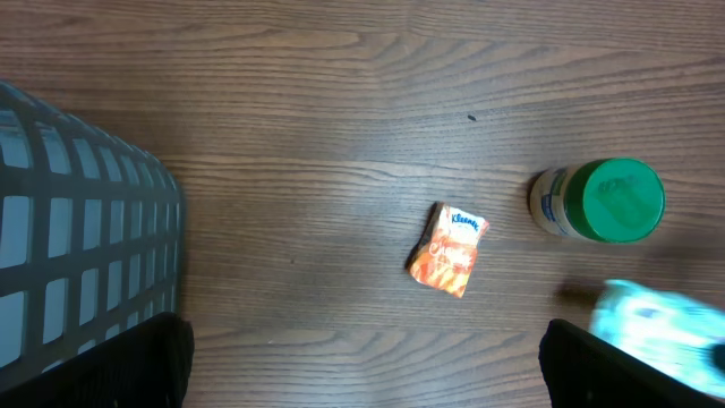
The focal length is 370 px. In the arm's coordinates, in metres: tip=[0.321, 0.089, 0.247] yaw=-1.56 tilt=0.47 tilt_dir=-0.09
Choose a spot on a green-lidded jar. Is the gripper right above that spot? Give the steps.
Green-lidded jar: at (597, 198)
Going straight down, the gripper lands at: (348, 243)
Gap right in the image: about 0.185 m
Gap up in the image: about 0.043 m
Image right, in the arm's axes = (cos(yaw), sin(yaw)) = (cos(-1.56), sin(-1.56)) = (0.011, -1.000)
Image up, in the arm's axes = (-sin(yaw), cos(yaw)) = (1.000, 0.011)
Move = gap right * image right + gap up * image up = 0.185 * (0.011, -1.000) + 0.043 * (1.000, 0.011) = (0.045, -0.185) m
New position = tip + move = (0.321, 0.089) + (0.045, -0.185) = (0.366, -0.096) m
Length of the move = sqrt(0.045^2 + (-0.185)^2) = 0.190 m
Lined up (within 0.02 m)? 0.190 >= 0.02, so no
